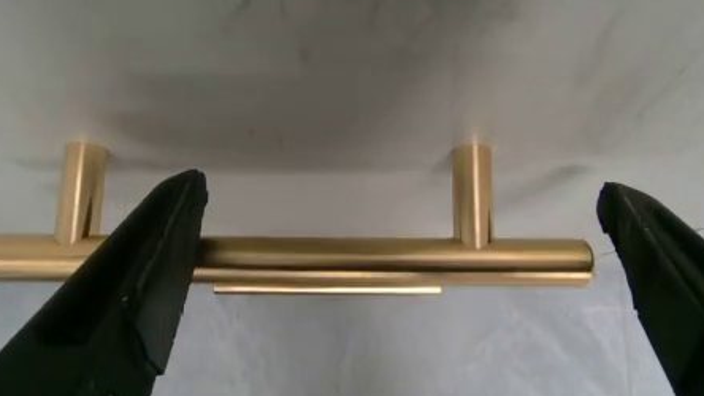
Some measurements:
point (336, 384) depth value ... 532 mm.
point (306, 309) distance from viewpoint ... 531 mm.
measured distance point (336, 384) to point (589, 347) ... 264 mm.
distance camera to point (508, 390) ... 527 mm.
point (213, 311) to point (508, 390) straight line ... 315 mm.
